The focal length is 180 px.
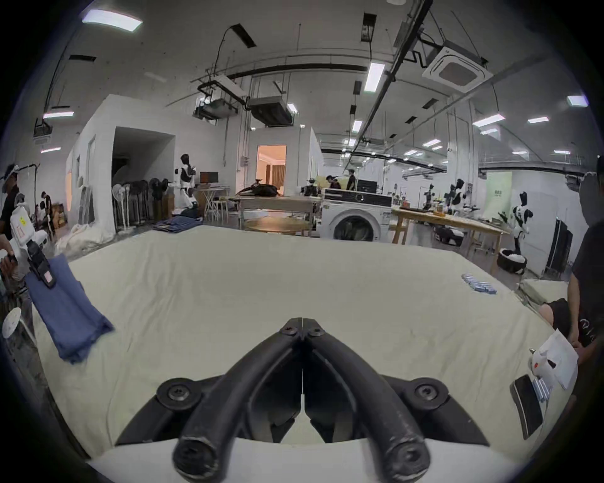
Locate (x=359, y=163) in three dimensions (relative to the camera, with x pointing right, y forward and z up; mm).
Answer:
(2707, 7585, 3682)

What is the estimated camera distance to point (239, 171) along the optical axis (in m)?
5.780

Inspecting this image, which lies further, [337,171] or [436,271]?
[337,171]

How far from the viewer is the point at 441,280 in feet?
1.758

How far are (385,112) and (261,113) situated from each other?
6.116 m

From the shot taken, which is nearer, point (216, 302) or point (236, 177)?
point (216, 302)

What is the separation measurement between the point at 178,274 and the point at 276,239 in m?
0.526

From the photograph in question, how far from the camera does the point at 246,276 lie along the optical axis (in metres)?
0.514

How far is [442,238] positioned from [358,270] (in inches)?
157.28

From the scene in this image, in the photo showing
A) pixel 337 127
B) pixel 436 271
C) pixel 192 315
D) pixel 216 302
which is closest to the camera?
pixel 192 315

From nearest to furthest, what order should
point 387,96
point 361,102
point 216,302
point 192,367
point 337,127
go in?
point 192,367 < point 216,302 < point 387,96 < point 361,102 < point 337,127

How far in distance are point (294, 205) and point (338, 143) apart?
25.837 feet

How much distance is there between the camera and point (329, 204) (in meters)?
1.430

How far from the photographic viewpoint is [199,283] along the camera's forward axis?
445 mm

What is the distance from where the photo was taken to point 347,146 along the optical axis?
779.7 cm

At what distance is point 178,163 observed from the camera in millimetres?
3941

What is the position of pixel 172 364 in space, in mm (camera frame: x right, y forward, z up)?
(-213, 197, -202)

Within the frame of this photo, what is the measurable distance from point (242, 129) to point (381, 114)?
6.527 metres

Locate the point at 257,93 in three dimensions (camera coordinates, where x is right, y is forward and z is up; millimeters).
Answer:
(-1602, 4828, 5318)

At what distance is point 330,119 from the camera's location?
735.7 centimetres

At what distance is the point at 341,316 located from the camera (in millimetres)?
372

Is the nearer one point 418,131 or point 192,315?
point 192,315

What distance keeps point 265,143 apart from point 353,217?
5934 mm
